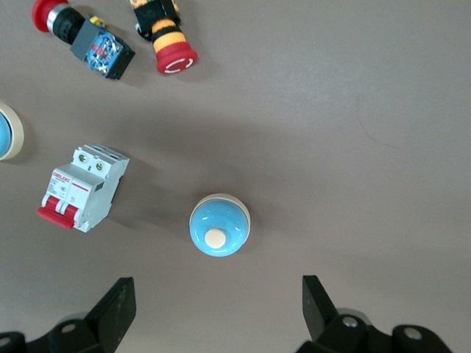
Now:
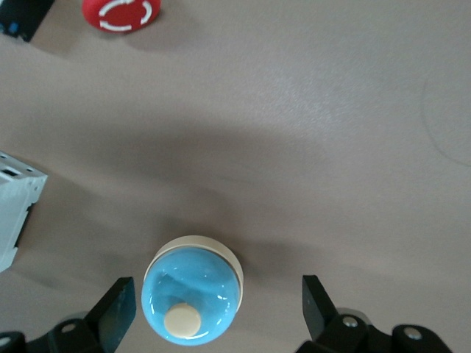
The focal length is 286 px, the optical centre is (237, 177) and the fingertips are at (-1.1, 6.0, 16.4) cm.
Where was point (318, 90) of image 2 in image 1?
[292, 102]
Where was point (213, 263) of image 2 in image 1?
[232, 209]
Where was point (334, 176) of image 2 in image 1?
[305, 155]
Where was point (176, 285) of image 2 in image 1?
[210, 220]
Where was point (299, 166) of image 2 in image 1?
[283, 149]
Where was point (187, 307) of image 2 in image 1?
[217, 230]
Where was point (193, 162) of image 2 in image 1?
[218, 148]
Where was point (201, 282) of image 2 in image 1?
[225, 218]
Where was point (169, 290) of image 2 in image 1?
[206, 222]
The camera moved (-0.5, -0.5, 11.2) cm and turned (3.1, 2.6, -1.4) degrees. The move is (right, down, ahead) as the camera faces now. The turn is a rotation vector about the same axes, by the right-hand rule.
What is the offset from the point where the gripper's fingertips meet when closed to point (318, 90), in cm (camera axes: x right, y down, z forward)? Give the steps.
Same point in image 1: (292, 102)
Lens distortion: small
Without the rotation = (292, 102) rotated by (-3.1, -2.6, 1.4) degrees = (280, 120)
Parallax in x = 280 − 318 = -38 px
Pixels from centre = 280 − 237 = 43 px
Depth = (focal length × move right − pixels from centre × move ahead) / parallax = (286 × (-0.5) − 43 × 11.2) / (-38) = (-143 − 481.6) / (-38) = -624.6 / (-38) = 16.4 cm
Right of the camera = (x − centre x) × depth / focal length = (318 − 237) × 16.4 / 286 = 4.6 cm
Down from the camera = (y − centre y) × depth / focal length = (90 − 177) × 16.4 / 286 = -5.0 cm
From the fingertips = (right, down, depth) − fingertips = (4.6, -5.0, 16.4) − (-1.1, 6.0, 16.4) = (5.7, -11.0, 0.0) cm
Is that point where the fingertips would close? no
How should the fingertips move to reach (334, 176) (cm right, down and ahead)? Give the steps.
Same point in image 1: (305, 155)
Lens distortion: small
Without the rotation = (305, 155) rotated by (-3.1, -2.6, 1.4) degrees = (292, 172)
Parallax in x = 292 − 334 = -42 px
Pixels from centre = 292 − 237 = 55 px
Depth = (focal length × move right − pixels from centre × move ahead) / parallax = (286 × (-0.5) − 55 × 11.2) / (-42) = (-143 − 616) / (-42) = -759 / (-42) = 18.1 cm
Right of the camera = (x − centre x) × depth / focal length = (334 − 237) × 18.1 / 286 = 6.1 cm
Down from the camera = (y − centre y) × depth / focal length = (176 − 177) × 18.1 / 286 = -0.1 cm
From the fingertips = (right, down, depth) − fingertips = (6.1, -0.1, 18.1) − (-1.1, 6.0, 16.4) = (7.2, -6.1, 1.7) cm
Is that point where the fingertips would close? no
